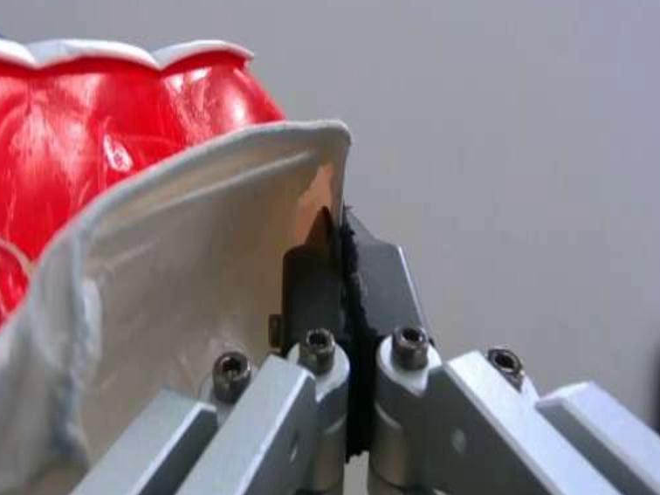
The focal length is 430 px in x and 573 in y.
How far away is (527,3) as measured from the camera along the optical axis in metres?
1.597

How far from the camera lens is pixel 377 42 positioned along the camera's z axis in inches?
61.08

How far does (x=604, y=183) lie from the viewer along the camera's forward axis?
1.779m

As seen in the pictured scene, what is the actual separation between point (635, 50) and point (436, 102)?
0.829m

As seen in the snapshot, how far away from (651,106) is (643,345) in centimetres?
72.3

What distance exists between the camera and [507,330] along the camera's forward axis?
67.55 inches

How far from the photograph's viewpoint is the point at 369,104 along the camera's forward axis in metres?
1.622

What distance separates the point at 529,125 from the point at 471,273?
1.652 ft

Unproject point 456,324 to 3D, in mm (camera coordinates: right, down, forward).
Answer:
(483, 222, 1692)

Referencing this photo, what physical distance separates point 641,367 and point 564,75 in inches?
36.32

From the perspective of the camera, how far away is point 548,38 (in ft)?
5.454

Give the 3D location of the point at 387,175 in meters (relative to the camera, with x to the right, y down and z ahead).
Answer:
(0.217, -0.209, 1.665)

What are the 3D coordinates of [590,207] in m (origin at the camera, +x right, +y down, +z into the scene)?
(1.032, -0.122, 1.770)

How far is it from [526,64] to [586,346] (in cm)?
86.2

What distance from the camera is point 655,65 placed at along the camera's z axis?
5.929ft

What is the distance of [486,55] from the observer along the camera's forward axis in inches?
64.88

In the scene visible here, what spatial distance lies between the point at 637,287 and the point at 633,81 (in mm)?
623

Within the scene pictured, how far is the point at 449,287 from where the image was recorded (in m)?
1.690
